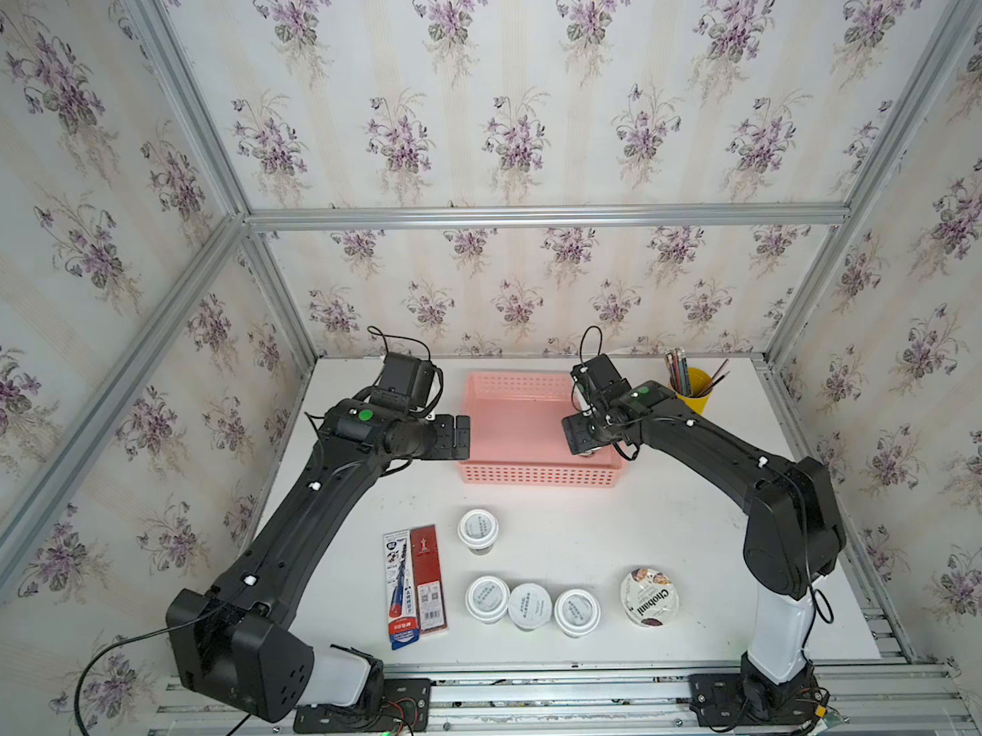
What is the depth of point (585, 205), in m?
0.980
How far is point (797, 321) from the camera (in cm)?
117.1
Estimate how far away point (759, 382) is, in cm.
118.9
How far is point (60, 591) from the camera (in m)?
0.603
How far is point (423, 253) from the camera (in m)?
1.048
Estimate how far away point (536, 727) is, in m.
0.735
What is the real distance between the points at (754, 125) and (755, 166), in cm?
7.8
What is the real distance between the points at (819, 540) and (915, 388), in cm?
53.0
